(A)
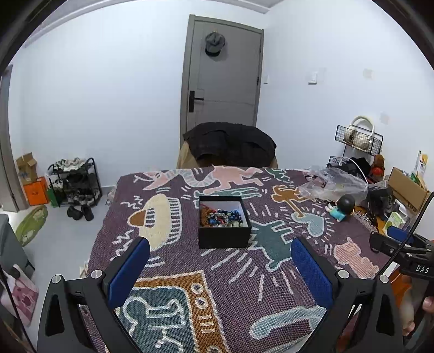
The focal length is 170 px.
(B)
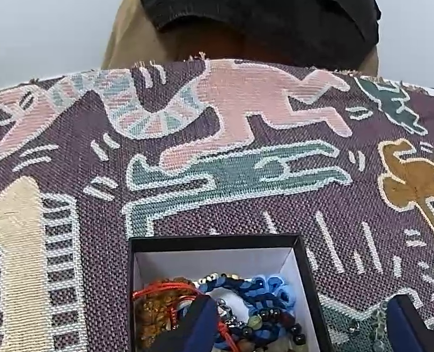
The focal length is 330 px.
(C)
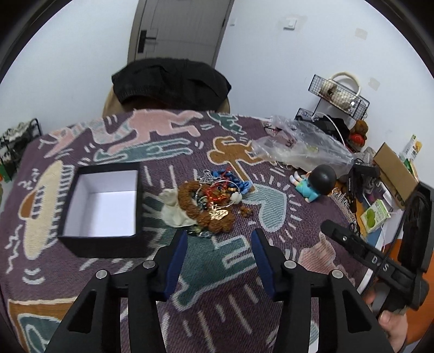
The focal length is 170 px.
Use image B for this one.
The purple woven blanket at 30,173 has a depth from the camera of 27.9 cm.
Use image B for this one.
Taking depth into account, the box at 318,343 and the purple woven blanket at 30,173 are 28.1 cm apart.
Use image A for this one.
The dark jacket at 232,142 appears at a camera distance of 85.1 cm.
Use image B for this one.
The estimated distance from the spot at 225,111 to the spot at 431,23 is 95.8 cm.
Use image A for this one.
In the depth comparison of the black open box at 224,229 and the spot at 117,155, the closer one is the black open box at 224,229.
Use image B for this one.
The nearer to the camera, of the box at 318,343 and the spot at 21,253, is the box at 318,343.
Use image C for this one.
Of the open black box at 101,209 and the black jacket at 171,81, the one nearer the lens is the open black box.
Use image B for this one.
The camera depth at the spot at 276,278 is 20.4 cm.
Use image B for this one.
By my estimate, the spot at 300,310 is 18.2 cm from the camera.
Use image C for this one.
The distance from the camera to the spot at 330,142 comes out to 36.0 cm.
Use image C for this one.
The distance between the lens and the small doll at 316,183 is 29.5 cm.
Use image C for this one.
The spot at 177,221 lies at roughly 21.6 cm from the camera.
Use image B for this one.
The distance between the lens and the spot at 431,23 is 86.0 cm.
